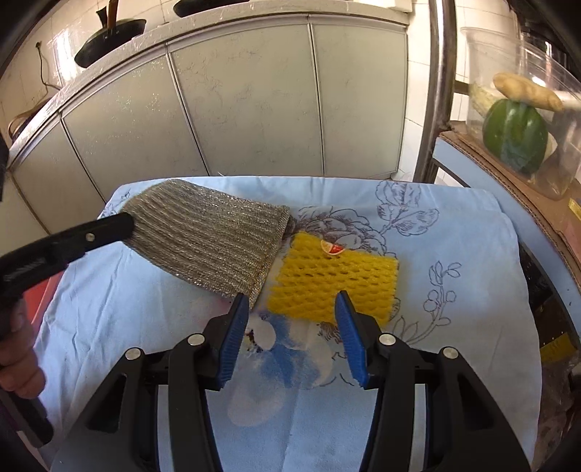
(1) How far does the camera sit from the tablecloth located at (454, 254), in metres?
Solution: Roughly 0.142 meters.
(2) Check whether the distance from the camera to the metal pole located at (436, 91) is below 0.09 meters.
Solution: No.
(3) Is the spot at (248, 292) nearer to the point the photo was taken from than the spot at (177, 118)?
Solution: Yes.
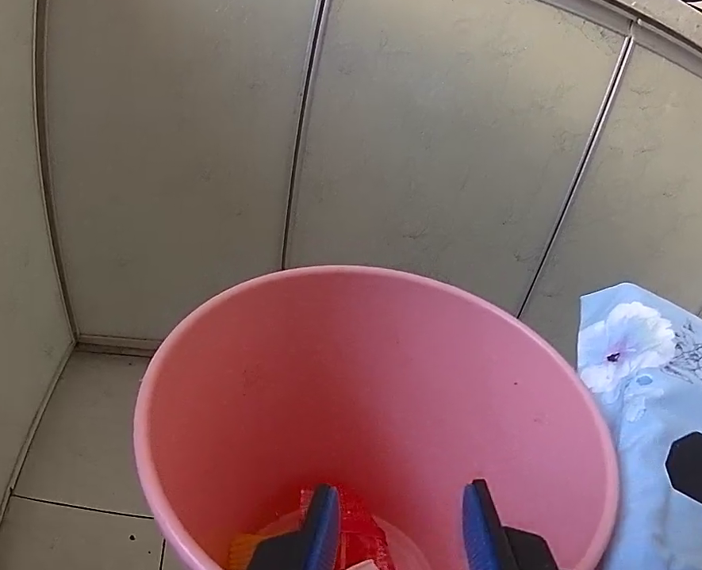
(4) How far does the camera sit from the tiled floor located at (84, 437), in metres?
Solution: Roughly 0.669 meters.
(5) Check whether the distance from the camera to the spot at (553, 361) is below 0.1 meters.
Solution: No.
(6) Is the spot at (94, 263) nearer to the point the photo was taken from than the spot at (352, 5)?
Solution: No.
